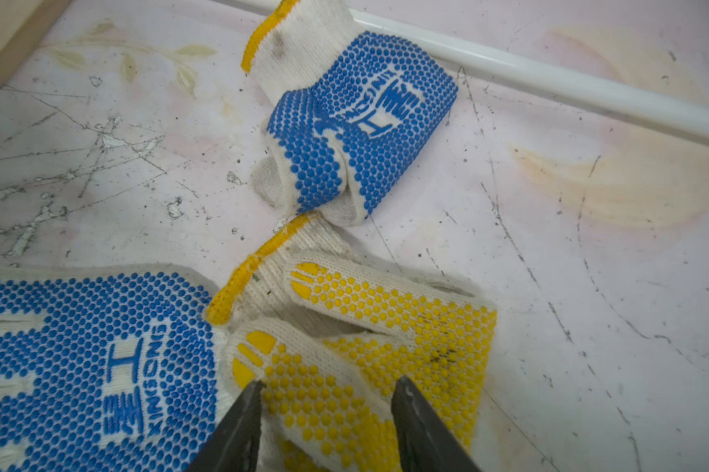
Robot, how far forward along the tool axis is the white floor rod at pixel x=574, y=89 from your fingertips in m? Use a full sentence. -> Projected onto the approach axis, the distance from the fingertips to the white floor rod at pixel x=574, y=89 comes to 0.13 m.
Is the crumpled yellow-dotted glove at pixel x=383, y=322 leftwards compared to the claw? -> no
Distance of the folded blue-dotted glove at pixel x=357, y=126 from the gripper fingertips in m? Use a full sentence. -> The gap from the gripper tips to the folded blue-dotted glove at pixel x=357, y=126 is around 0.12 m.
Along the tool's pointing axis, how far past the tip is the crumpled yellow-dotted glove at pixel x=383, y=322 in m? Use a full sentence. -> The fingertips would draw level with the crumpled yellow-dotted glove at pixel x=383, y=322 after a forward move of 0.03 m.
how about the white floor rod at pixel x=574, y=89, up or down from the gripper's centerline in the gripper cam? Use a full sentence. -> Aiming the end effector at the white floor rod at pixel x=574, y=89 requires, in the camera image, a move up.
How far sideways must you move the gripper to be aligned with the white floor rod at pixel x=574, y=89 in m? Use a full sentence. -> The lateral offset of the white floor rod at pixel x=574, y=89 from the gripper fingertips is 0.15 m to the right.
